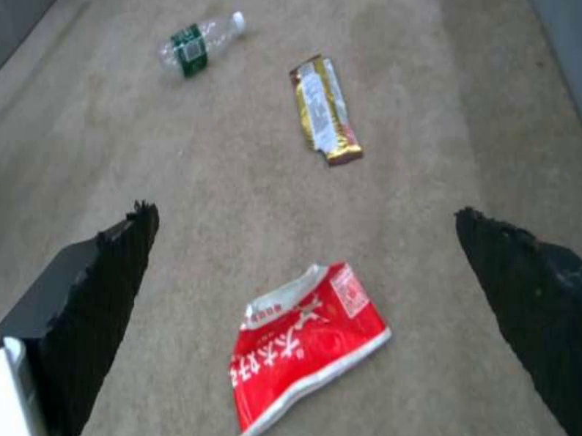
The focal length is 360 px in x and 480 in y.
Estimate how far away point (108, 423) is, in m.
0.39
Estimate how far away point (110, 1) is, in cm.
102.6
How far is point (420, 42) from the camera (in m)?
0.59
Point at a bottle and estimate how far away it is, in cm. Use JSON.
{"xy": [185, 53], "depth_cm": 67.7}
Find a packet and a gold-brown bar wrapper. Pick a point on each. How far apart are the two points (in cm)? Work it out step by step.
Packet: pixel (312, 328), depth ≈ 36.6 cm
Gold-brown bar wrapper: pixel (327, 129), depth ≈ 52.0 cm
Difference in the image plane ≈ 18.5 cm
Depth difference = 52.0 - 36.6 = 15.4 cm
Distance = sqrt(difference in the image plane^2 + depth difference^2) = sqrt(18.5^2 + 15.4^2) = 24.1 cm
